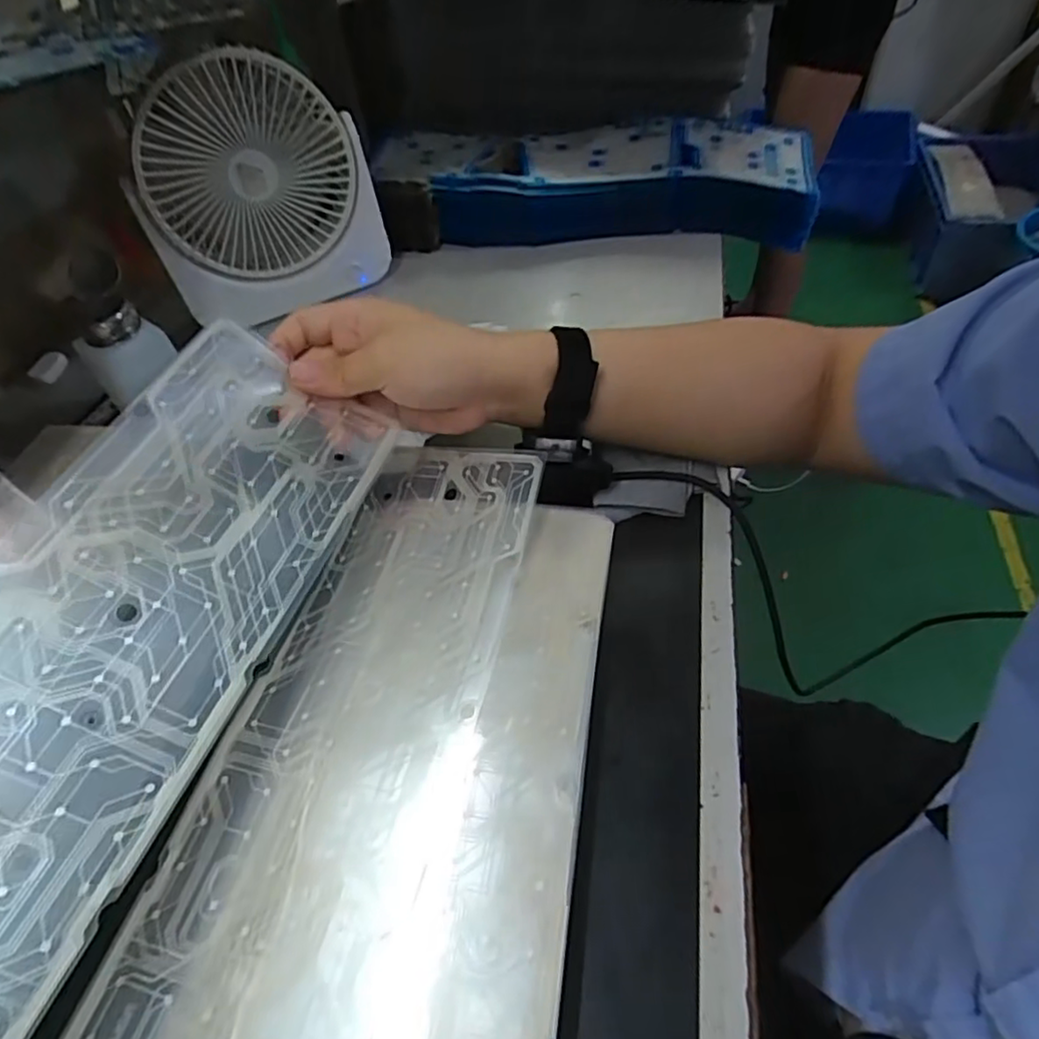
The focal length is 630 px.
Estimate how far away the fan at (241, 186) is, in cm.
52.6
